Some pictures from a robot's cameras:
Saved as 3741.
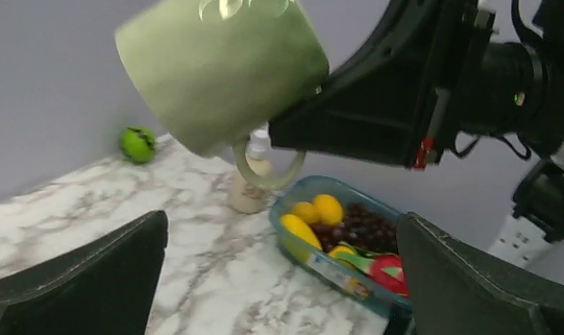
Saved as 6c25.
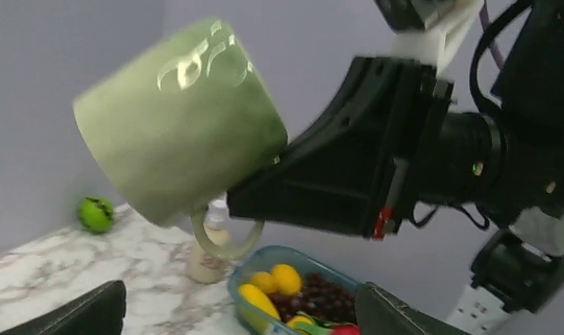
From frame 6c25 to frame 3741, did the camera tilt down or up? Down
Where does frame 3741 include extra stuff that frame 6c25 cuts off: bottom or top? Bottom
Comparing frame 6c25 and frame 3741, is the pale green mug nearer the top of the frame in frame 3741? Yes
